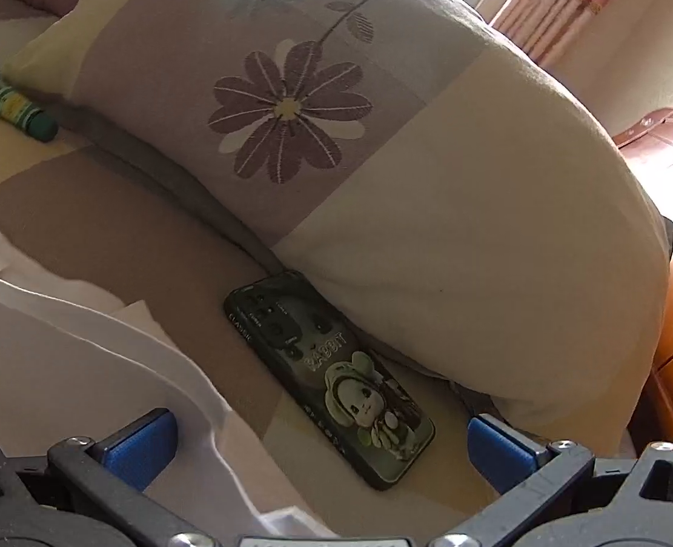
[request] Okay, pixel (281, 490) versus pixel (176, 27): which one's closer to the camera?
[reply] Should be pixel (281, 490).
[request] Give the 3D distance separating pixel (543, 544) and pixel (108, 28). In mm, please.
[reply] The distance is about 405mm.
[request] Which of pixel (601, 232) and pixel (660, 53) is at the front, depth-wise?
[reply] The closer one is pixel (601, 232).
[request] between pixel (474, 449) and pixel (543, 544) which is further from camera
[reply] I think pixel (474, 449).
